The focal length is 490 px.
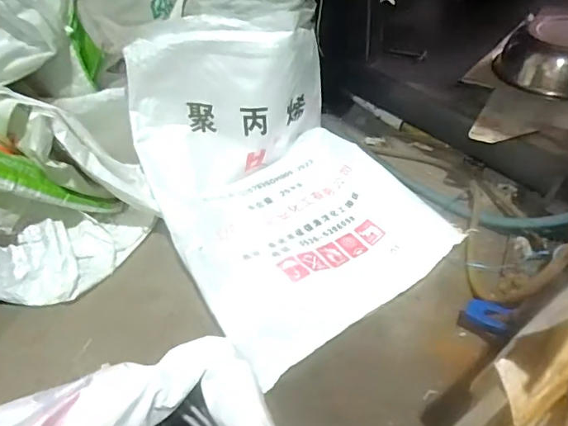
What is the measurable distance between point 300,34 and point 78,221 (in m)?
0.644

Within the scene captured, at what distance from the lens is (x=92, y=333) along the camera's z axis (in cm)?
100.2

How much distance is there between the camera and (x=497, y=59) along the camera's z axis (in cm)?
126.6

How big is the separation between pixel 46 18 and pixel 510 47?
107.0cm

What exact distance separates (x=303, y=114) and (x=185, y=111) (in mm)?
292

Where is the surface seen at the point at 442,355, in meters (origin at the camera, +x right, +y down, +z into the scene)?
(0.291, 0.262, 0.895)

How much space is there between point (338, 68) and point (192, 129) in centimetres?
49.0

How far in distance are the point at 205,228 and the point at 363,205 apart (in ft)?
1.225

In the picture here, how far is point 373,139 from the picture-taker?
1.312 meters

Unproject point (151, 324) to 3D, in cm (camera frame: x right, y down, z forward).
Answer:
(-27.0, 22.8, 102.3)

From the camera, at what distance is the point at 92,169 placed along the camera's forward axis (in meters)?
1.004

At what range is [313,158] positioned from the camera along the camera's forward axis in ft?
4.222

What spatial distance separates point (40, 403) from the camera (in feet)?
1.564

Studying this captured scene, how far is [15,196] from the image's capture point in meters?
0.989

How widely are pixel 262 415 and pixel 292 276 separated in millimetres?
517

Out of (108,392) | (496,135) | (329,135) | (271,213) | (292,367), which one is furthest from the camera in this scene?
(329,135)

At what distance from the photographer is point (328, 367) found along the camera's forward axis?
88.4 centimetres

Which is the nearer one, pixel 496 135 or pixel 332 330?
pixel 332 330

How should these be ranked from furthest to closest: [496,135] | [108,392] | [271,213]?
1. [271,213]
2. [496,135]
3. [108,392]

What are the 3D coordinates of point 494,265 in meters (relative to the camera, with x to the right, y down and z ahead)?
(0.442, 0.110, 1.020)

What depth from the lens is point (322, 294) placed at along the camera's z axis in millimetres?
978

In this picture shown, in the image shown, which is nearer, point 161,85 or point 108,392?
point 108,392
